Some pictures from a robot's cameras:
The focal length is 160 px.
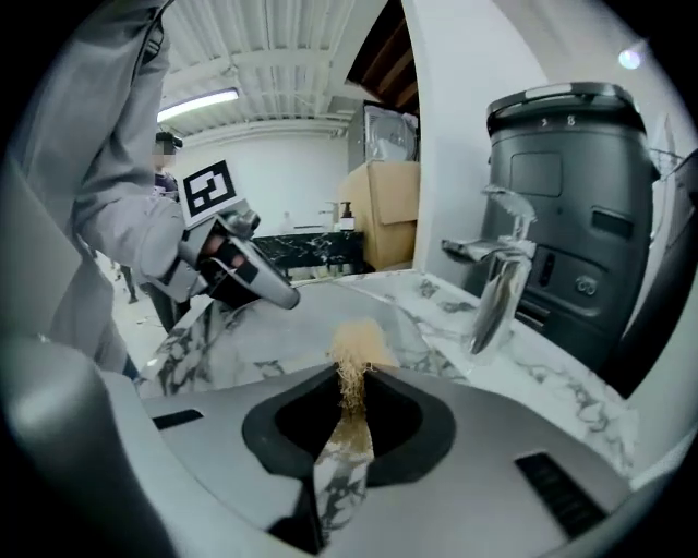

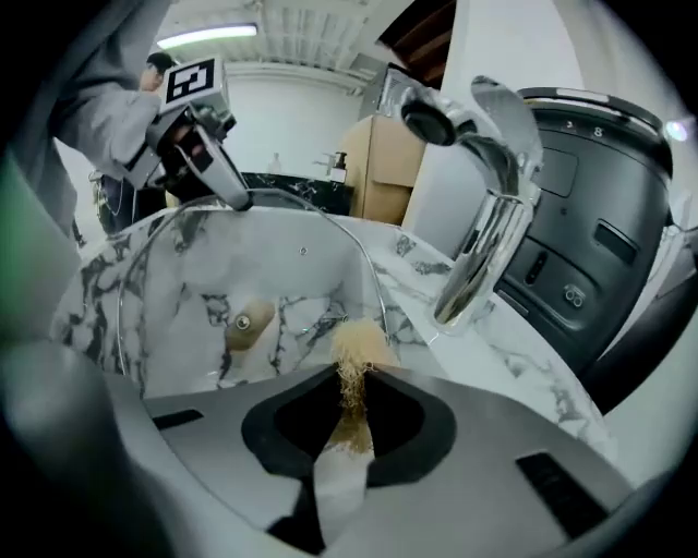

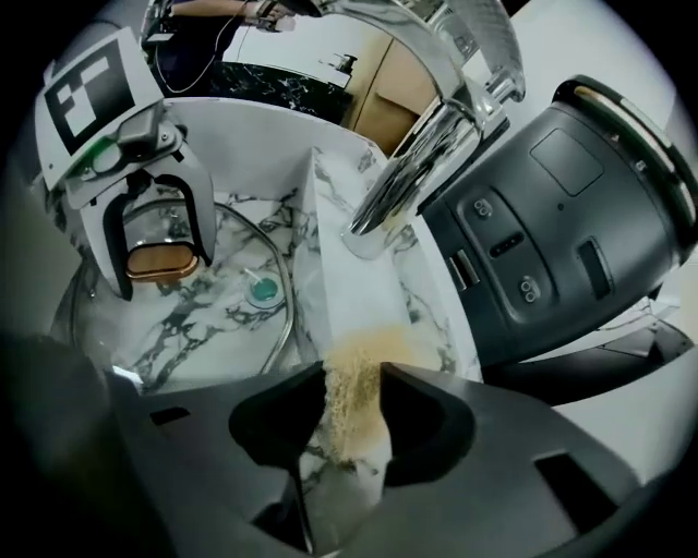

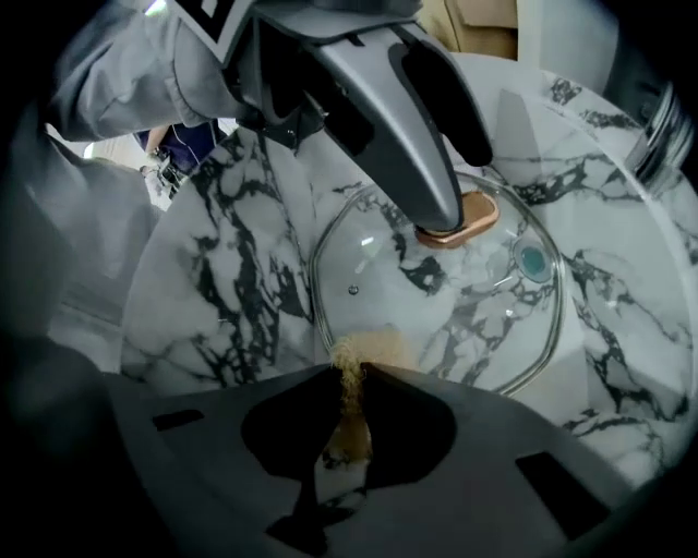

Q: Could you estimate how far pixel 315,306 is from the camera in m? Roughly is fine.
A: 0.2
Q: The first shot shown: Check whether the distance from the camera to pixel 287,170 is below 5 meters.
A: Yep
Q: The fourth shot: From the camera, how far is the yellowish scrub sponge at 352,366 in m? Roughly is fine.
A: 0.1
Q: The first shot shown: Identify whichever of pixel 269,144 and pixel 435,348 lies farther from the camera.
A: pixel 269,144
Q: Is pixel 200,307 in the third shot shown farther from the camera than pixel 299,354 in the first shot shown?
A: Nope
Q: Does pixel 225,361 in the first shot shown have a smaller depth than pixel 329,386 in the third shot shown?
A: Nope
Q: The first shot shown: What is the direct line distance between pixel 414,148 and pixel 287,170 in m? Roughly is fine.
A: 2.6
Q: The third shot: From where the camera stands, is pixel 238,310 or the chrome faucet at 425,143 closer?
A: chrome faucet at 425,143
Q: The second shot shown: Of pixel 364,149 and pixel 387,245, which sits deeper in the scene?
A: pixel 364,149
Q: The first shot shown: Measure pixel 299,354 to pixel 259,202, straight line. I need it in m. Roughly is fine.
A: 3.6
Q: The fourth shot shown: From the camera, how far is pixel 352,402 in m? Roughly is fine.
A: 0.1
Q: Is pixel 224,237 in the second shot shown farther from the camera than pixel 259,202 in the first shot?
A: Nope
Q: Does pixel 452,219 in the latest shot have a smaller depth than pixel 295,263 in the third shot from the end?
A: Yep
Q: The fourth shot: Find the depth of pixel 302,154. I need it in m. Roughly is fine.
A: 0.2
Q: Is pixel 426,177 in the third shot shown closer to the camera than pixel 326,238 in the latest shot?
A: Yep
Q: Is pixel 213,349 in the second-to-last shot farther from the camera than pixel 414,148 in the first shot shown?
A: Nope
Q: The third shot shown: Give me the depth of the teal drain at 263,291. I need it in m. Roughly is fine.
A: 0.2
